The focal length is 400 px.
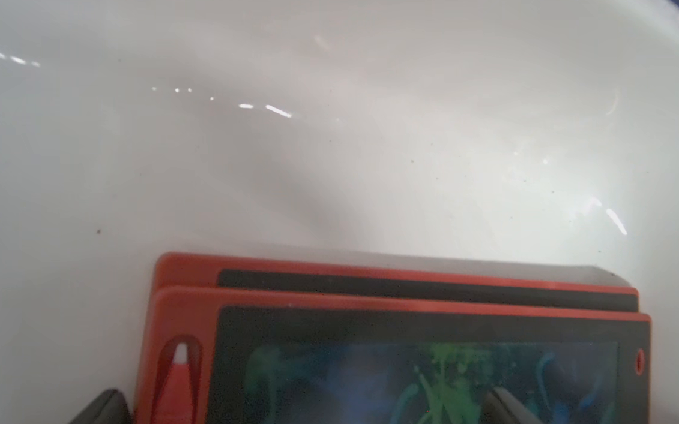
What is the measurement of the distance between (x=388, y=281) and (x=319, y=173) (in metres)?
0.038

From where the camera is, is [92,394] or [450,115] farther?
[450,115]

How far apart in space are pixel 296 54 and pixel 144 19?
0.135 ft

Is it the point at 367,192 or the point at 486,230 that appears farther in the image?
the point at 486,230

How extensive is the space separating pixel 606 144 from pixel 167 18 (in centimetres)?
16.1

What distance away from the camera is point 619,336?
17.6 cm

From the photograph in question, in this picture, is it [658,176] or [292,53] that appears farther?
[658,176]

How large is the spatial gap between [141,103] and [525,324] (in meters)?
0.139

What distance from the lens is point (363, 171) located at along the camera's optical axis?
12.6 centimetres

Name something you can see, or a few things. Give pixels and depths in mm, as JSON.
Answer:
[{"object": "stylus", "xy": [176, 400], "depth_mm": 91}]

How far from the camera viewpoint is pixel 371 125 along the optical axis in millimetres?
125

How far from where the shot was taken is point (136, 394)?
92 millimetres

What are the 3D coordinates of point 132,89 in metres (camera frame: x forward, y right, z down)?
(0.090, -0.051, -0.028)

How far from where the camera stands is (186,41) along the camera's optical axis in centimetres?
9.4

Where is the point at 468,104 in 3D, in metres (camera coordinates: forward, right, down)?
(0.141, 0.041, -0.034)

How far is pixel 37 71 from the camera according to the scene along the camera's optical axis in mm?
79

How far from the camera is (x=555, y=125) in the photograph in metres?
0.159

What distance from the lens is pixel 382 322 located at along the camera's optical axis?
12.6cm
